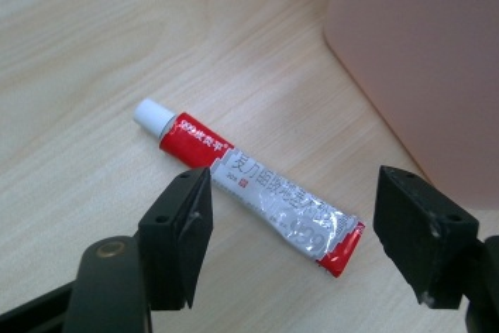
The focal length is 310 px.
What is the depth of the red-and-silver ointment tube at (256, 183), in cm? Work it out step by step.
True size ≈ 12.7 cm
Edges: (143, 102), (352, 251)
Apparent size = √((352 - 143)² + (251 - 102)²) = 257 px
Distance = focal length · true size / apparent size = 310 · 12.7 / 257 = 15.3 cm
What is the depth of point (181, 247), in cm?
7.0
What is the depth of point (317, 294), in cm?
16.1
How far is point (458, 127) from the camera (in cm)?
13.8
